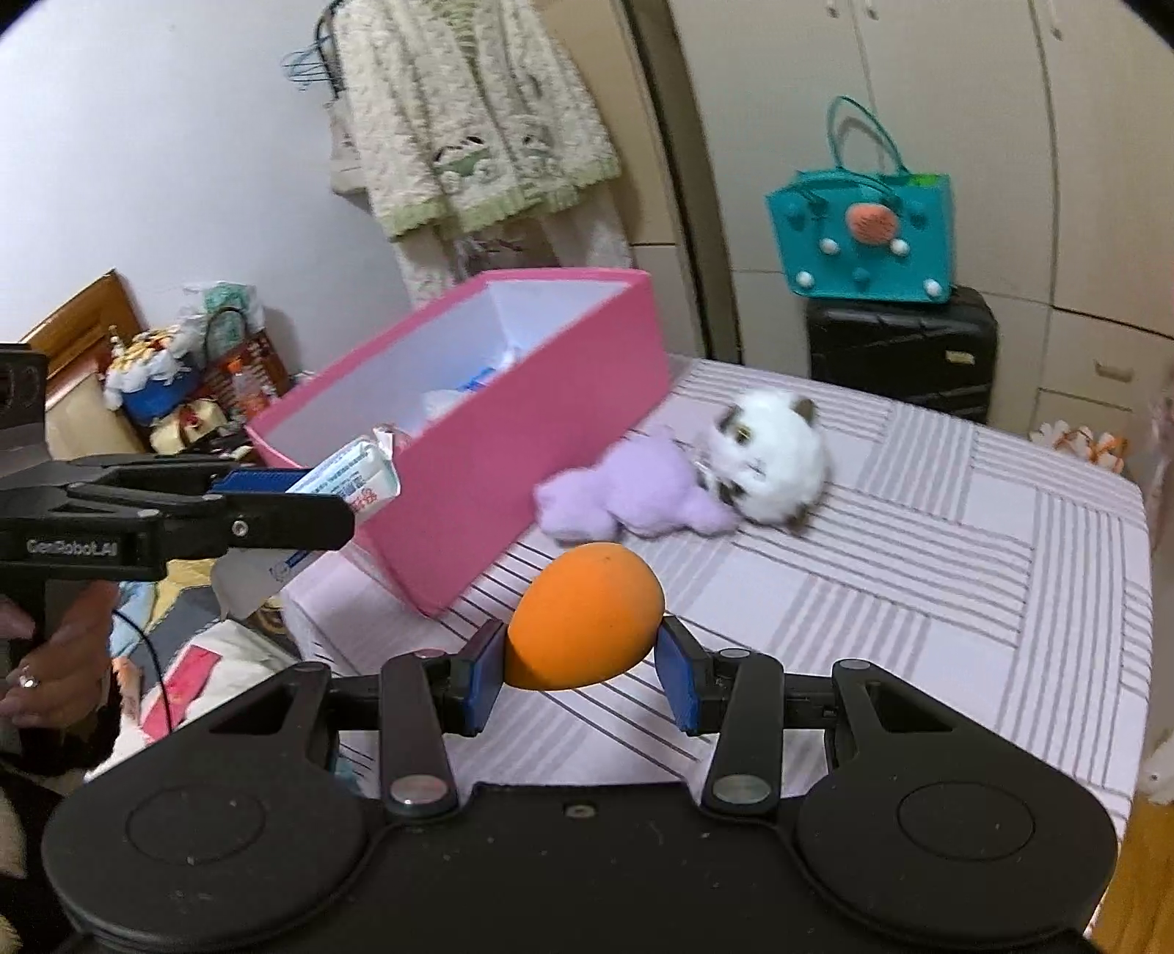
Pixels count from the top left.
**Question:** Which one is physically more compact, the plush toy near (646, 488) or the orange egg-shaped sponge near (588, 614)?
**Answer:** The orange egg-shaped sponge

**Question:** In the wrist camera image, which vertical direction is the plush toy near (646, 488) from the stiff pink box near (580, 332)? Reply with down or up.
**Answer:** Down

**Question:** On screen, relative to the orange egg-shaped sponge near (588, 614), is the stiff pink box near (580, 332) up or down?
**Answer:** Up

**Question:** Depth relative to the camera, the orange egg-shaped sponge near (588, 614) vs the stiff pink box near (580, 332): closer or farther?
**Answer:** Closer

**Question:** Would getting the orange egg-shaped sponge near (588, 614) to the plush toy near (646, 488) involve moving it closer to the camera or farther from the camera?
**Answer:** Farther

